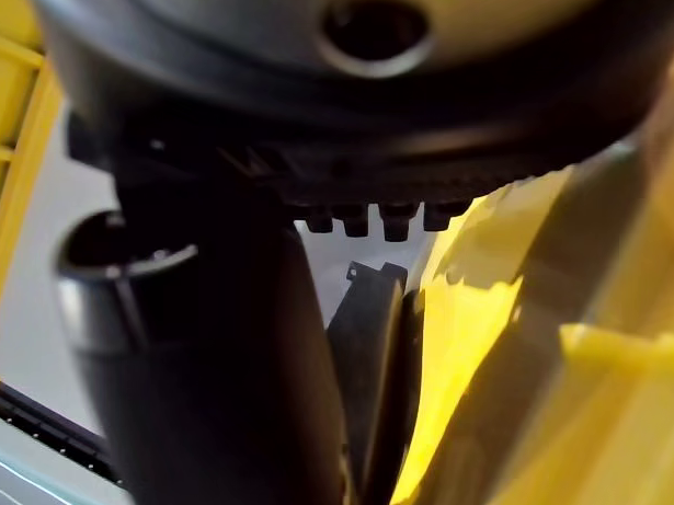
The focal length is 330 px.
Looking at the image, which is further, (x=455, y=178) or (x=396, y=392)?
(x=396, y=392)

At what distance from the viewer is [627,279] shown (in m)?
0.075

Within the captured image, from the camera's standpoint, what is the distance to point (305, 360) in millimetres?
66

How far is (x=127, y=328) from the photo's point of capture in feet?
0.168

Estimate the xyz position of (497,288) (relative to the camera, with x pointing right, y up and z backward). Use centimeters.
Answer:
(5.1, -1.2, -10.3)

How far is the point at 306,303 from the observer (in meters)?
0.068

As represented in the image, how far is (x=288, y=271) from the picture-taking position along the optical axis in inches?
2.50

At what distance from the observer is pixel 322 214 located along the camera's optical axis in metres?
0.112

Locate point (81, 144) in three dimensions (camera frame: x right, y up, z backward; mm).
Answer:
(-50, 21, -66)

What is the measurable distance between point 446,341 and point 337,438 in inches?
1.77

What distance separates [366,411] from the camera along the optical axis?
9.7 cm

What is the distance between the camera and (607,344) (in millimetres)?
75

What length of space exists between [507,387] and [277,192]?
7.6 cm

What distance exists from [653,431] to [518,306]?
0.038 m

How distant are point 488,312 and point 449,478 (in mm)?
46

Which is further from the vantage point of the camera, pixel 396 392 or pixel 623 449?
pixel 396 392

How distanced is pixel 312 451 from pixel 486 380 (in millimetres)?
51

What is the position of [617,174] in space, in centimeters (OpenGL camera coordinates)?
(7.2, 2.0, -8.3)

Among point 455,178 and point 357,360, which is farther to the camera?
point 357,360

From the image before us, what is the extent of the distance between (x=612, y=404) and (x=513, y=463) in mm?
27

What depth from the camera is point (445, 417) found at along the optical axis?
9.0 cm
